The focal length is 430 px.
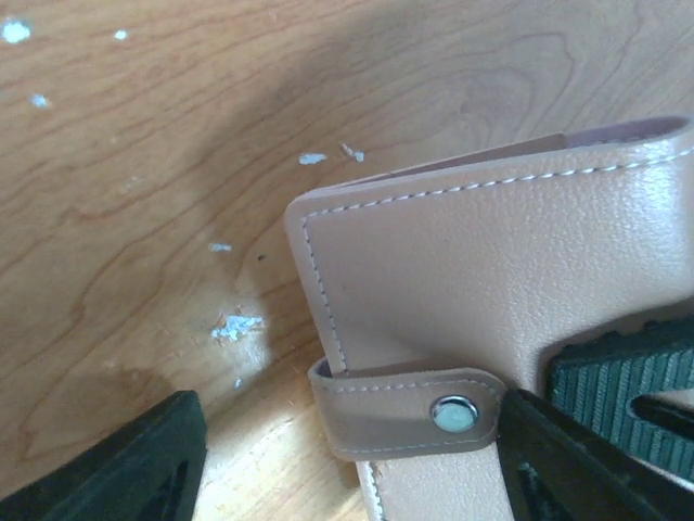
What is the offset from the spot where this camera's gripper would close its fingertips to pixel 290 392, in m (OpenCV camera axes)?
(-0.016, 0.000, 0.018)

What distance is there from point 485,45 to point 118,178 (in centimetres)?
12.0

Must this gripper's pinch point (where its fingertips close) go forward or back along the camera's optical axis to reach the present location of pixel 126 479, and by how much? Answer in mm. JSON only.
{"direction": "back", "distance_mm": 31}

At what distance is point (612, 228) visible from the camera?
7.2 cm

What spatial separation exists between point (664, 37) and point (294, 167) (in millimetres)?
213

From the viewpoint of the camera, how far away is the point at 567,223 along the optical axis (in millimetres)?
73

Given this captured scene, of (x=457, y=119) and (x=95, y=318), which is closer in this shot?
(x=95, y=318)

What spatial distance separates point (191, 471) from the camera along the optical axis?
3.51 inches

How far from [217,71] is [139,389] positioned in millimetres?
72

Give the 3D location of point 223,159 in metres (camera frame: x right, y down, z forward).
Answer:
(-0.027, -0.024, 0.097)

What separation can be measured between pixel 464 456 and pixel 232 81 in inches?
3.99

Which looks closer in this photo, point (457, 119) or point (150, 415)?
point (150, 415)

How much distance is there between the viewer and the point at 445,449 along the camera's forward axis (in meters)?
0.093

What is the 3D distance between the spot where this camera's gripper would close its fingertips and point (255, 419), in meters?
0.028

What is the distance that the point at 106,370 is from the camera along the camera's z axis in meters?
0.089

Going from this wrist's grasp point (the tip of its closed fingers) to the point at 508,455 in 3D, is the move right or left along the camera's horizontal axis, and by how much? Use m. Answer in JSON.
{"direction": "right", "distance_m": 0.033}

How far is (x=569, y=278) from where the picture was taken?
77mm

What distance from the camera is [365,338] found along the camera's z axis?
0.281ft

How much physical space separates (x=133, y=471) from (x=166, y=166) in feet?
0.194

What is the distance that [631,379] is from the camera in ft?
0.263

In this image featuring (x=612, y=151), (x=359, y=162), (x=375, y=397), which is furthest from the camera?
(x=359, y=162)

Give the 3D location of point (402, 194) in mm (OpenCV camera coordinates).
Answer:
(10, -12, 75)

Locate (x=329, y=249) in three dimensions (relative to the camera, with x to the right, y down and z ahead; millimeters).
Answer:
(-3, -2, 80)

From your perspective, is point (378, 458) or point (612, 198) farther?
point (378, 458)

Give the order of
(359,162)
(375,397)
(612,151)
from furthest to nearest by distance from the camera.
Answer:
(359,162) → (375,397) → (612,151)

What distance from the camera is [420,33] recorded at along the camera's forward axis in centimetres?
12.4
